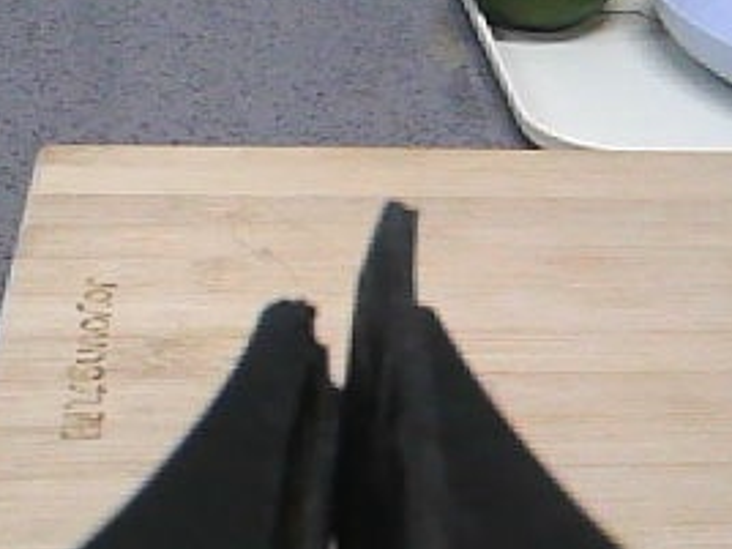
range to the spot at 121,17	23.7 inches.
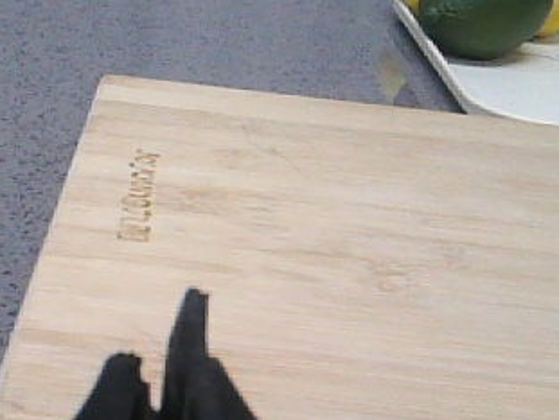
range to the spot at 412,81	20.4 inches.
